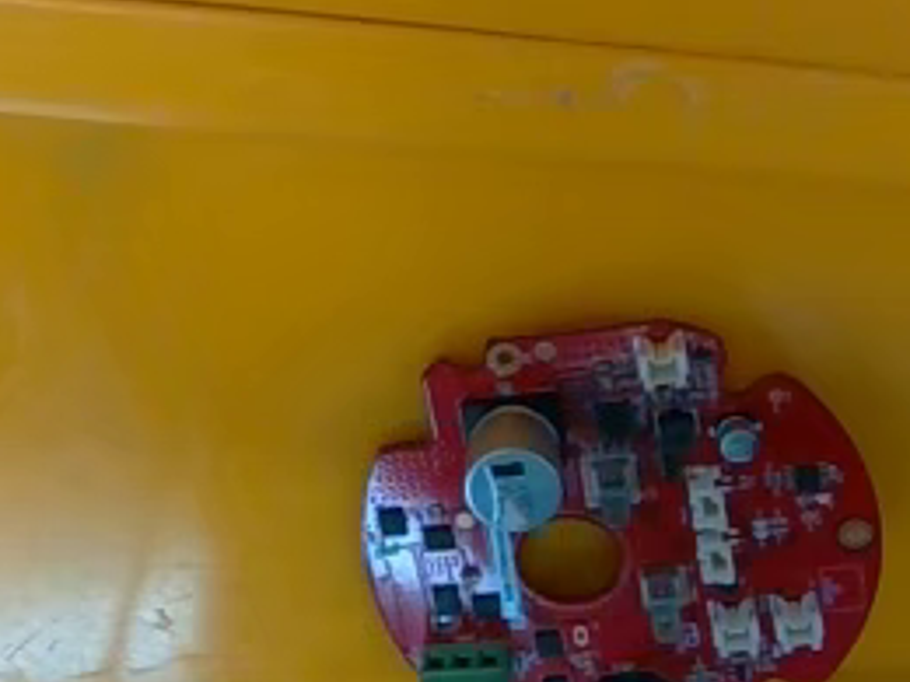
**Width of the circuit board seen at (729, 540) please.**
3.6 in.

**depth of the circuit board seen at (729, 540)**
9.5 in.

